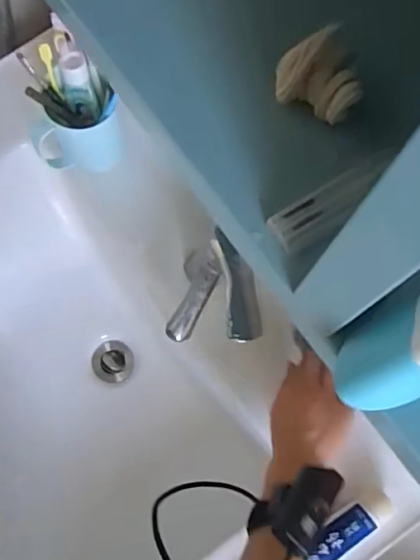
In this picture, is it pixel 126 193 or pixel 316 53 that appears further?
pixel 126 193

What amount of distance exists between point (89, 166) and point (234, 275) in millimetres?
280

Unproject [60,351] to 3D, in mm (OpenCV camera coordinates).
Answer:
(-212, 102, 717)

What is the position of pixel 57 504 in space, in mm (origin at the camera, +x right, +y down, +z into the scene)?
(-190, 277, 606)

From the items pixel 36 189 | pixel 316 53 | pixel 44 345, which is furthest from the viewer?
pixel 44 345

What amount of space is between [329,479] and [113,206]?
1.369 feet

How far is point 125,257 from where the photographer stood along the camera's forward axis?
70.0 centimetres

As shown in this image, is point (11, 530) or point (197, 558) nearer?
point (197, 558)

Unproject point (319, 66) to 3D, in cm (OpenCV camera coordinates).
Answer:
(3.3, -6.5, 18.0)

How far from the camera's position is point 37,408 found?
26.78 inches

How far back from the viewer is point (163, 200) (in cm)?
66.5

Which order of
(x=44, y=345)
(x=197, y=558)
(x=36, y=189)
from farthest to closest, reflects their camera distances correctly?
(x=44, y=345) → (x=36, y=189) → (x=197, y=558)

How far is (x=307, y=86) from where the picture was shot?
0.609ft

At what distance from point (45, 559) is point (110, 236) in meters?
0.400

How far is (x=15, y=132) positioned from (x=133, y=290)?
24.0 cm

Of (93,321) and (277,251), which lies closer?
(277,251)

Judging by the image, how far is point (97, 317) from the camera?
0.723m

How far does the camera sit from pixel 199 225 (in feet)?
2.212

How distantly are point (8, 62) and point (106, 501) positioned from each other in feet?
1.777

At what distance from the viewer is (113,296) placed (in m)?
0.717

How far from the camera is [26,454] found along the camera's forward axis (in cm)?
64.4

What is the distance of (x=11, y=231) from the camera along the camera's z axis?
0.664m

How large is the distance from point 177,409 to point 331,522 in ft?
0.825
